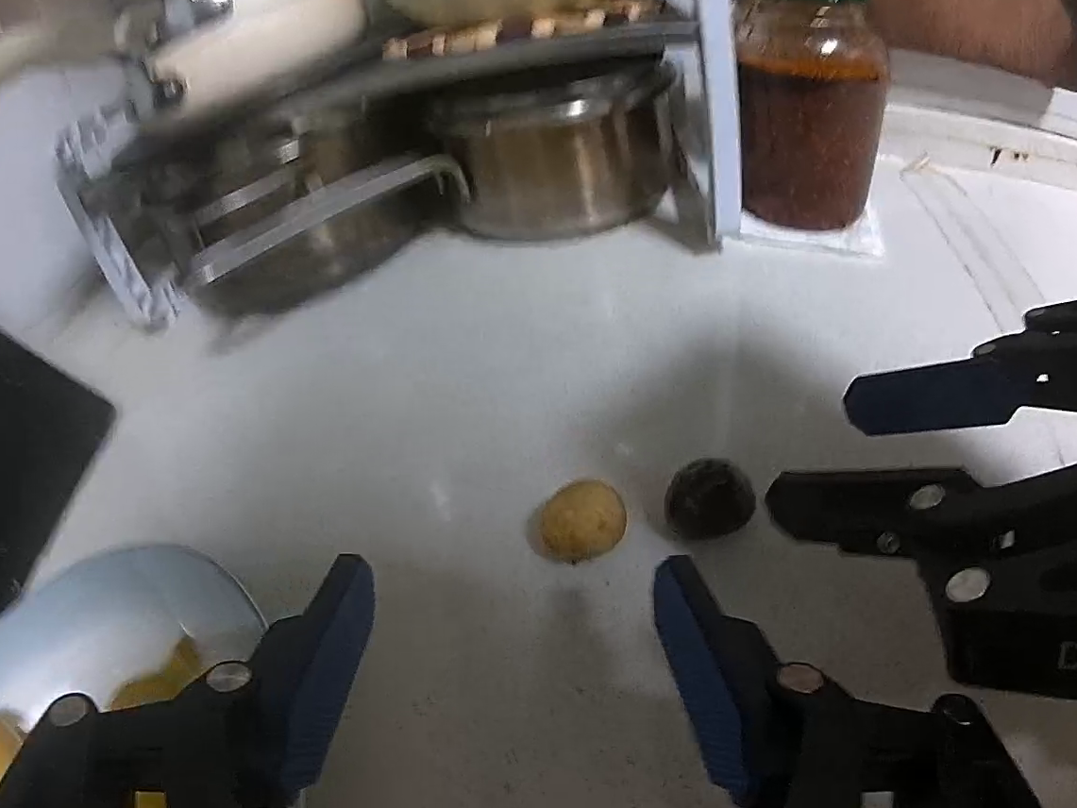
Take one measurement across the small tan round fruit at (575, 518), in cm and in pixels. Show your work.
Actual size ≈ 2.5 cm
Opposite edges: (560, 488), (596, 559)
Size in the image = √((596 − 560)² + (559 − 488)²) = 80 px
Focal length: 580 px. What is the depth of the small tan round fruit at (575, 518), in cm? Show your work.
Distance = focal length × actual size ÷ size in the image = 580 × 2.5 ÷ 80 = 18.1 cm
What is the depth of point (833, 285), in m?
0.26
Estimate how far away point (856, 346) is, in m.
0.23
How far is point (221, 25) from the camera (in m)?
0.23
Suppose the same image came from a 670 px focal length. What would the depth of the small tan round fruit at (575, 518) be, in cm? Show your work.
Distance = focal length × actual size ÷ size in the image = 670 × 2.5 ÷ 80 = 20.9 cm
